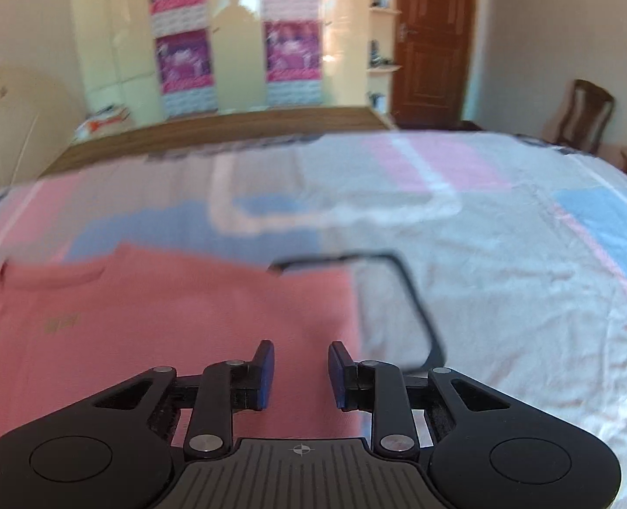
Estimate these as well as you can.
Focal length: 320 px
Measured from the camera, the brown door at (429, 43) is 240.7cm away.
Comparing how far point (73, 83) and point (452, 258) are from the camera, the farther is point (73, 83).
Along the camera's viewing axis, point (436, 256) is 24.8cm out.
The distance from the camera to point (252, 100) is 215.9cm.
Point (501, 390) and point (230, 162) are 36.1cm apart.
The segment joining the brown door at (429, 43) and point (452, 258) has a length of 307.1cm.
